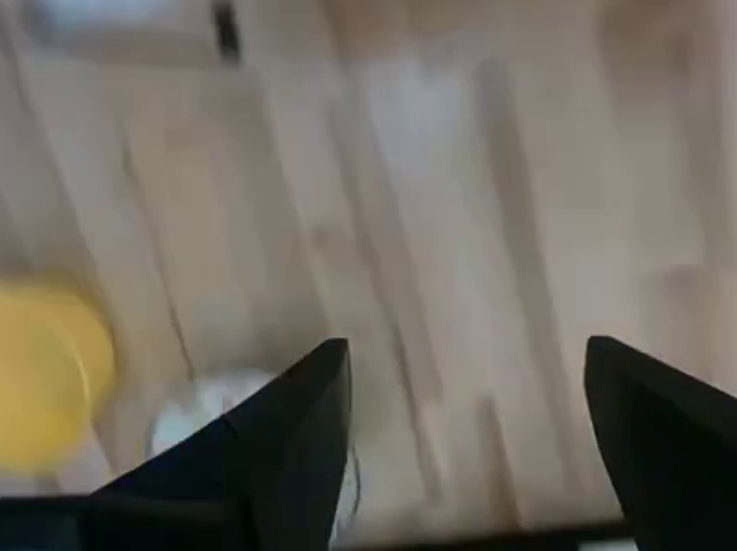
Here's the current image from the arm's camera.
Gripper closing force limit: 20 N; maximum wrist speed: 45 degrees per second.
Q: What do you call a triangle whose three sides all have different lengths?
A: A scalene triangle
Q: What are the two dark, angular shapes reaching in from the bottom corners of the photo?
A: Gripper fingers
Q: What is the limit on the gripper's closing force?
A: 20 N
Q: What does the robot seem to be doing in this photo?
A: It seems to be moving its open gripper over a wooden surface with some objects on it.
Q: How much more forward travel do the fingers need to be level with the yellow bowl located at <4, 370>? Measure in m. Number only.
A: 0.227
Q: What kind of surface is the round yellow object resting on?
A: A wood-grain surface
Q: How far do I shift left or right to line up with the yellow bowl located at <4, 370>? Measure in m.
A: 0.273 to the left
